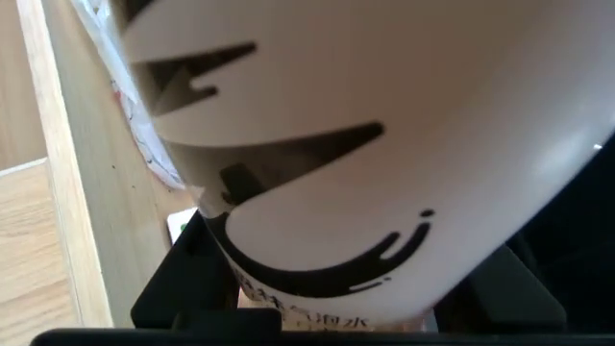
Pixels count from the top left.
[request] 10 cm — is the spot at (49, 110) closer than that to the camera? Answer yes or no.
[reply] no
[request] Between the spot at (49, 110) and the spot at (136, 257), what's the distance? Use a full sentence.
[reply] The direct distance between the spot at (49, 110) and the spot at (136, 257) works out to 13.0 cm.
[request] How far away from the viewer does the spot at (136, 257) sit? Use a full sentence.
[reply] The spot at (136, 257) sits 26.9 cm from the camera.
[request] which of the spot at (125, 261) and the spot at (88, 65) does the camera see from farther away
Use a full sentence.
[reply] As for the spot at (125, 261) and the spot at (88, 65), the farther away is the spot at (88, 65).
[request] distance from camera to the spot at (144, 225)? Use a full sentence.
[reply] The z-distance from the camera to the spot at (144, 225) is 30.4 cm.
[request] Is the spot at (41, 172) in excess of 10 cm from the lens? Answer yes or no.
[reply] yes
